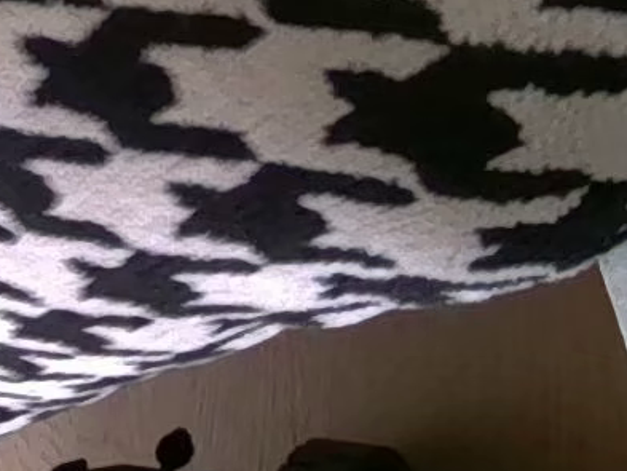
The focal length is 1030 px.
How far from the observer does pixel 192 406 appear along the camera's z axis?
0.899 meters

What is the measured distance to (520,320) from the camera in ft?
2.465

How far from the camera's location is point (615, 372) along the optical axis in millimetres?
729

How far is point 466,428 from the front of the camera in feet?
2.569

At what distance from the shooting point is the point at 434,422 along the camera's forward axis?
2.596 feet

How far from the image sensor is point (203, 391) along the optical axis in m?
0.888

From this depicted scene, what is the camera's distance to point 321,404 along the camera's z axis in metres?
0.834

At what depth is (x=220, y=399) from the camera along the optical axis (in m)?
0.882
